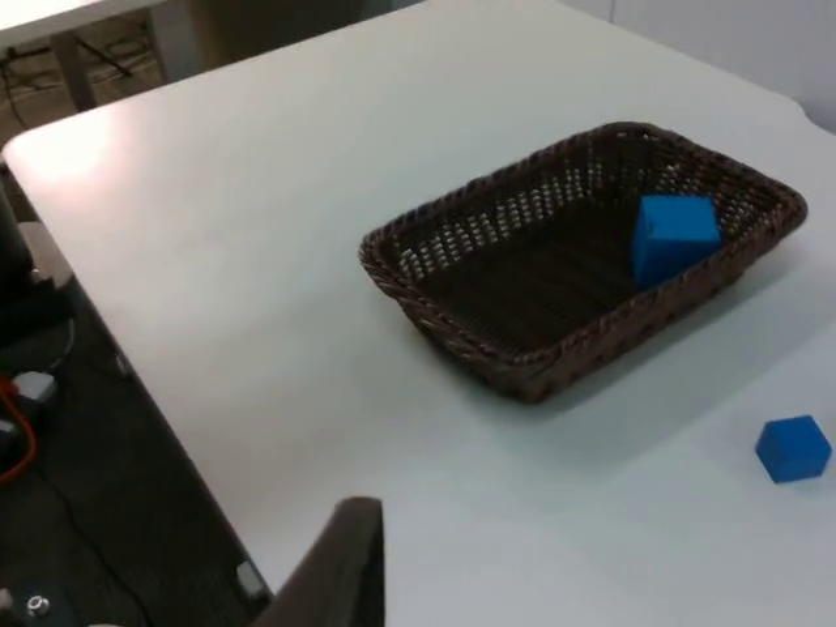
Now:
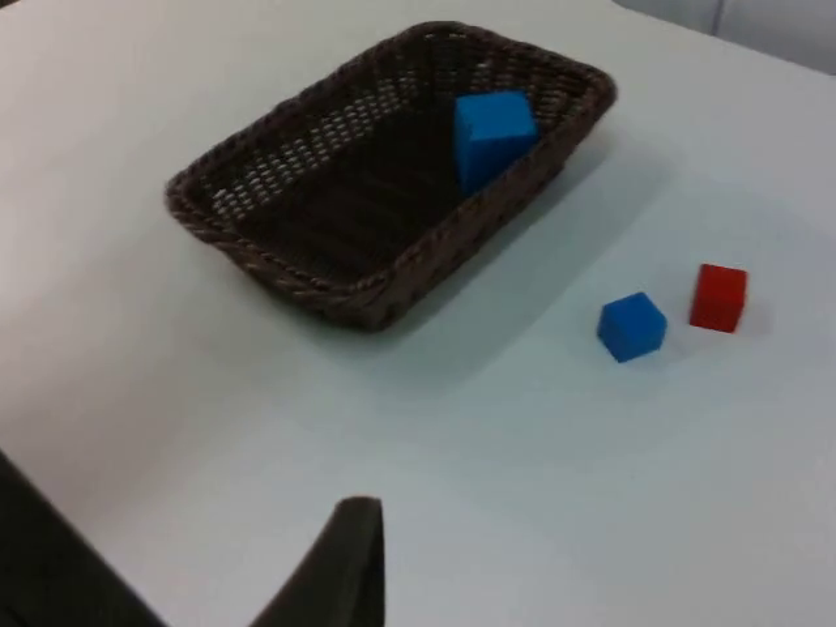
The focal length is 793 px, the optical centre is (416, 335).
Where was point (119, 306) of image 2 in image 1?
[300, 340]
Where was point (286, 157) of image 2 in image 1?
[471, 228]
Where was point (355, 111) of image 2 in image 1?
[541, 195]
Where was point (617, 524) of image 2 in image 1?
out of view
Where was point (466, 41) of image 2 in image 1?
[658, 143]
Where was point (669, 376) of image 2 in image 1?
[826, 505]
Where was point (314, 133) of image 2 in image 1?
[499, 210]
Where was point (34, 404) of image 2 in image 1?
[216, 414]
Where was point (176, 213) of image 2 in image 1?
[367, 265]
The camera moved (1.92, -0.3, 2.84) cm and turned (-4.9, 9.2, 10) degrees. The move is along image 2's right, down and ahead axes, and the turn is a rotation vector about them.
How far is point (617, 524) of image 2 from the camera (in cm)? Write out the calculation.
Same point in image 1: out of view, so can't triangulate
Depth ~ 42.0 cm
